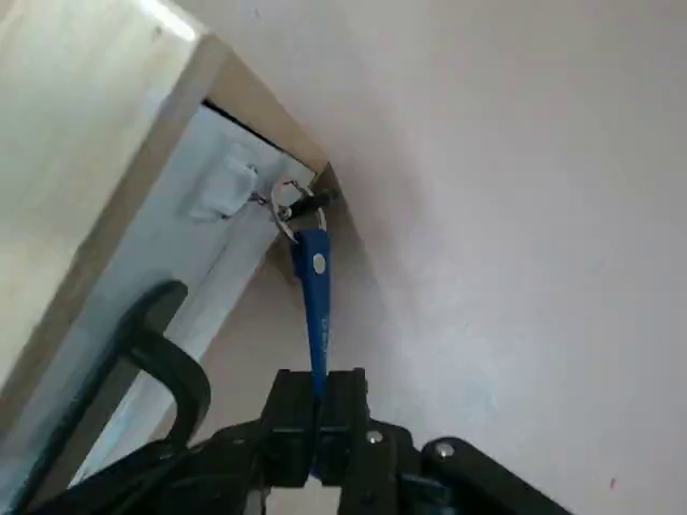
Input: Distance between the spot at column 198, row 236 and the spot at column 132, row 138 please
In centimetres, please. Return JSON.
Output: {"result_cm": 5.9}
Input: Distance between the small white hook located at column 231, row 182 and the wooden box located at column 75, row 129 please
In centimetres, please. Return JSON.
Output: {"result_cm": 4.7}
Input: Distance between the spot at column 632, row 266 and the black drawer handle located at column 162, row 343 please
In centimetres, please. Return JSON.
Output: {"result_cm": 28.7}
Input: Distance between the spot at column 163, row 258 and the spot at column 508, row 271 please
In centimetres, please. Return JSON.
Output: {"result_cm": 22.9}
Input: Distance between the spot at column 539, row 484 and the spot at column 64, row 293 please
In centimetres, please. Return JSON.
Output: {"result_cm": 32.7}
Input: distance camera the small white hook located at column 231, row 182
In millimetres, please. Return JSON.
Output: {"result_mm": 121}
